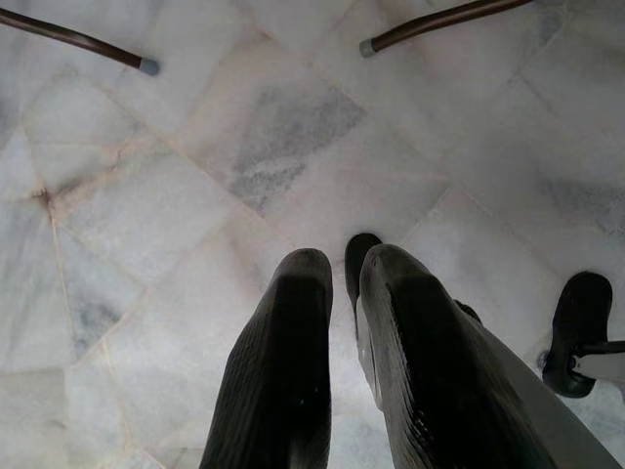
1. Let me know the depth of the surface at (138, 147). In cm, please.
70.6 centimeters
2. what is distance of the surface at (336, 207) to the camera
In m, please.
0.665 meters
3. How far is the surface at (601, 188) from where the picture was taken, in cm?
62.9 centimeters
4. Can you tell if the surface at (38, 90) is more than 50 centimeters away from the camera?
yes
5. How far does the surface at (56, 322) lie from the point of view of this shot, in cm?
72.3 centimeters
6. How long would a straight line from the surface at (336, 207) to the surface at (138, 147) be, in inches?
14.7 inches
